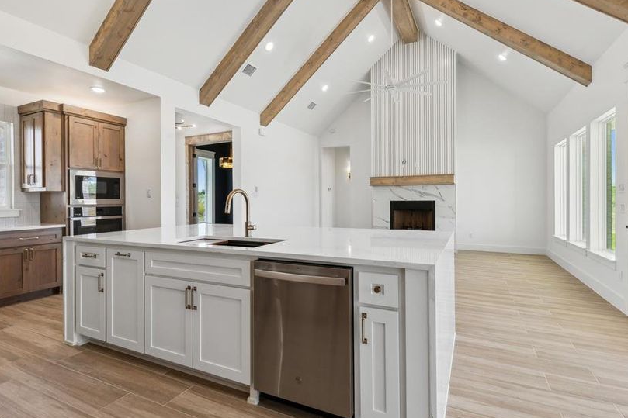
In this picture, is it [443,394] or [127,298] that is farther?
[127,298]

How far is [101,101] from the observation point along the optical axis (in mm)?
4642

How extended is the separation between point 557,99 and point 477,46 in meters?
1.60

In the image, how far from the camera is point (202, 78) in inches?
188

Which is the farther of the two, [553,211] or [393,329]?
[553,211]

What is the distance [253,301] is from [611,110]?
432 centimetres

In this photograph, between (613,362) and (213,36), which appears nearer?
(613,362)

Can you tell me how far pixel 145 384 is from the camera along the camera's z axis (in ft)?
7.06

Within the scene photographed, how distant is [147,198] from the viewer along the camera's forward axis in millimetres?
4608

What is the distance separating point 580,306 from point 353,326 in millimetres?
3361

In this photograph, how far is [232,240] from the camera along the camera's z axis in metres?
2.44

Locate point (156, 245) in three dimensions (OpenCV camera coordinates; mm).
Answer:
(-1039, 239, 2206)

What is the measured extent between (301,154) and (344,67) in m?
2.18

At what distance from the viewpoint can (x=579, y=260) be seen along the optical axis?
4845 mm

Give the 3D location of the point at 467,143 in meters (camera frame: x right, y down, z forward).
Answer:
(3.35, -1.43, 7.32)

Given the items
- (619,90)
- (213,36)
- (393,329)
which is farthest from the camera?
(213,36)

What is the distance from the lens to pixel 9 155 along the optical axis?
13.9ft

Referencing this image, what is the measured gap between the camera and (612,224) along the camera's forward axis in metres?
4.07

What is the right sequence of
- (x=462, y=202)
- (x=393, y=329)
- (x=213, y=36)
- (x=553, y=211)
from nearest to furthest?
(x=393, y=329), (x=213, y=36), (x=553, y=211), (x=462, y=202)

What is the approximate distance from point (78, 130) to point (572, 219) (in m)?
7.31

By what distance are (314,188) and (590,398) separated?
22.7ft

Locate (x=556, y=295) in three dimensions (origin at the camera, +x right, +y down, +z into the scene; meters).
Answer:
(2.90, 1.03, 4.08)

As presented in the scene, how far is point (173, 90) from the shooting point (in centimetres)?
453
